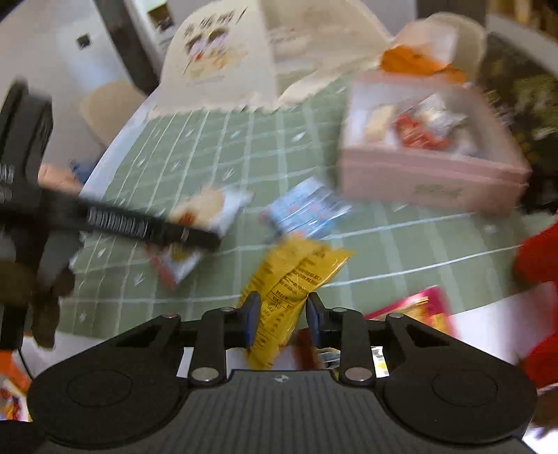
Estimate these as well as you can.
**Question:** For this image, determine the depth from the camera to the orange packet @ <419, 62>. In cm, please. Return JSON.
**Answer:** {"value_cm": 31.5}

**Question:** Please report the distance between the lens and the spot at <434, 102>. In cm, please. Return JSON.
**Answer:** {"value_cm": 28.0}

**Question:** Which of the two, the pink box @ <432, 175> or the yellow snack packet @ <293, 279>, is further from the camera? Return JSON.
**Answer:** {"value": "pink box"}

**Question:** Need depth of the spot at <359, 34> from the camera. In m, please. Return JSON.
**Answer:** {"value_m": 0.510}

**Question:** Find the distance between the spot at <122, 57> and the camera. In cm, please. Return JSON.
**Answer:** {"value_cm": 230.2}

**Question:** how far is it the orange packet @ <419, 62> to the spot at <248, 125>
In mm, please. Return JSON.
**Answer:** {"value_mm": 314}

